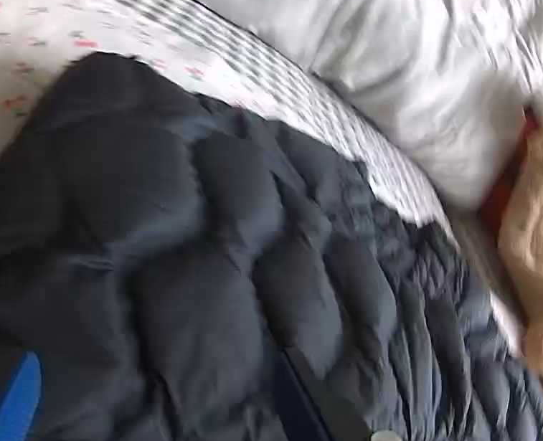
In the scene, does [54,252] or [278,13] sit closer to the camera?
[54,252]

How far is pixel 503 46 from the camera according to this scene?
0.693 m

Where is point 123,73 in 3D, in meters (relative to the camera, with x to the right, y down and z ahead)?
(-0.084, -0.090, 0.245)

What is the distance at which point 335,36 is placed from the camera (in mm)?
607

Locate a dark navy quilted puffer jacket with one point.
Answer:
(207,254)

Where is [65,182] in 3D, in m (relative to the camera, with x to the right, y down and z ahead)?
(-0.091, -0.018, 0.183)

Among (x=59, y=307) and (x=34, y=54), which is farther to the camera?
(x=34, y=54)

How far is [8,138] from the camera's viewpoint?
215mm

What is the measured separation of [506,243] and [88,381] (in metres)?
0.706

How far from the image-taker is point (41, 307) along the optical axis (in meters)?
0.148

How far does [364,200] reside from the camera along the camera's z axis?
1.228 ft

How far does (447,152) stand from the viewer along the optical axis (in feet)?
2.415

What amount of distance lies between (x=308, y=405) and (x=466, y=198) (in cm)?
76.9

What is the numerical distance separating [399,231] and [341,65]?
0.327 meters

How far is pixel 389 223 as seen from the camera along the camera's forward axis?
40.5cm

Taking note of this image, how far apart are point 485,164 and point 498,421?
490mm

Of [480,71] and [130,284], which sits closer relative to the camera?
[130,284]

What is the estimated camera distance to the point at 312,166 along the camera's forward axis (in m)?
0.331
